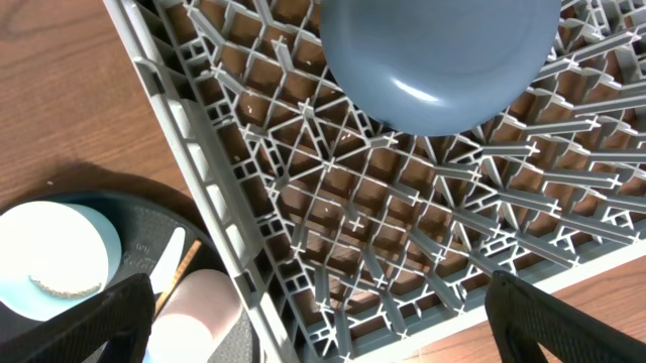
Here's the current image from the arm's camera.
<question>Is the camera closer to the surface at (283,121) than to the surface at (203,148)?</question>
<answer>nope</answer>
<question>Find out if the surface at (546,33) is farther than 21 inches from the camera</question>
<answer>nope</answer>
<question>Could you work out the distance between the surface at (21,297) and the surface at (203,148)? Answer in inches.</question>
<answer>10.0 inches</answer>
<question>Distance of the surface at (76,286) from the lens? Answer in inches.</question>
<answer>13.8 inches</answer>
<question>What's the depth of the surface at (516,280) in this frame? Answer in inches.</question>
<answer>3.4 inches</answer>
